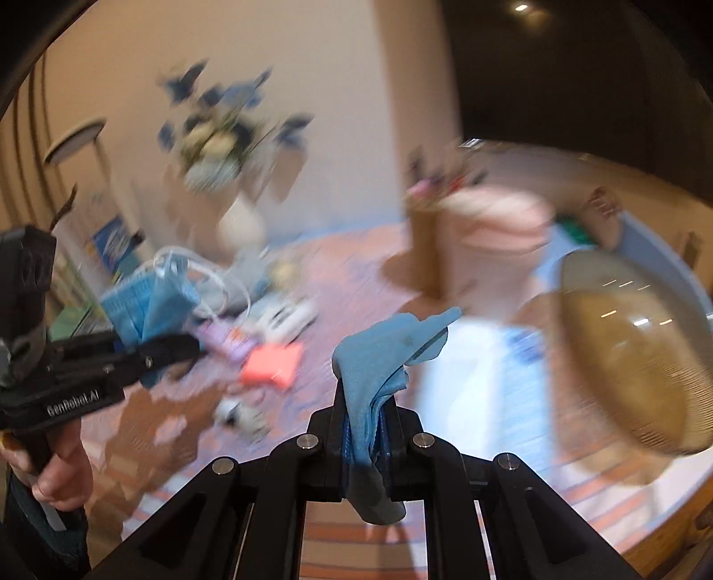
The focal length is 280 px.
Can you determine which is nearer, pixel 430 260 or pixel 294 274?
pixel 430 260

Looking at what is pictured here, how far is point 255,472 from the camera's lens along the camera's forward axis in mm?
66

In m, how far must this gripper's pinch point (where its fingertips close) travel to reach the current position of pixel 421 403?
0.062

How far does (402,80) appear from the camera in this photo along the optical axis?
336 mm

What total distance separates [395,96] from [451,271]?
37.0cm

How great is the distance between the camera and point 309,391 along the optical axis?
10.18 inches

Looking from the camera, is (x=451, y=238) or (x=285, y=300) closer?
(x=451, y=238)

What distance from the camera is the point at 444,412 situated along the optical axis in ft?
0.534

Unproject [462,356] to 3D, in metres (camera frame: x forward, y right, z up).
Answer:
(0.190, 0.075, -0.030)

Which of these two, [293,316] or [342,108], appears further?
[342,108]

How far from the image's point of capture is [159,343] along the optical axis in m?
0.134

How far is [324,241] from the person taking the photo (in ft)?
1.573

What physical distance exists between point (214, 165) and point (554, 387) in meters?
0.534

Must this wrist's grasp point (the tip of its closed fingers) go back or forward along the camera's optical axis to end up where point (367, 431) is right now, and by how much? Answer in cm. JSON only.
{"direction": "back", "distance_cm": 3.9}

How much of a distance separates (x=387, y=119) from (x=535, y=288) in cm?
36.7

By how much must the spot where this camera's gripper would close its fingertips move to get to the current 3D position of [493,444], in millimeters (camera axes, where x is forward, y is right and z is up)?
(7, 78, -40)

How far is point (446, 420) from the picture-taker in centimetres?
15.8

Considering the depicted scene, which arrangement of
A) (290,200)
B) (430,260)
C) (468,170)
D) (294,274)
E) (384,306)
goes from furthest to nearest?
(290,200)
(294,274)
(384,306)
(430,260)
(468,170)

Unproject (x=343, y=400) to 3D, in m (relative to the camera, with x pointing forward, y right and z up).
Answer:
(0.100, -0.006, -0.032)

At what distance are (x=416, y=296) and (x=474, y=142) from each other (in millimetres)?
251

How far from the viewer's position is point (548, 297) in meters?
0.291

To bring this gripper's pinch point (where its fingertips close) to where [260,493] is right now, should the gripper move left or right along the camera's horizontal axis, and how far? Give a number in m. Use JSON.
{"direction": "left", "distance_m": 0.025}

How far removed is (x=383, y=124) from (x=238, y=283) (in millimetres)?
364

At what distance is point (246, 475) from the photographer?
0.211 ft

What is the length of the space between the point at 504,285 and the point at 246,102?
426mm

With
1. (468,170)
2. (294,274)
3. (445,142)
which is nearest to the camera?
(468,170)

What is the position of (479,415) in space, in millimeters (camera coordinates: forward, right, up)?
(154, 76, -63)
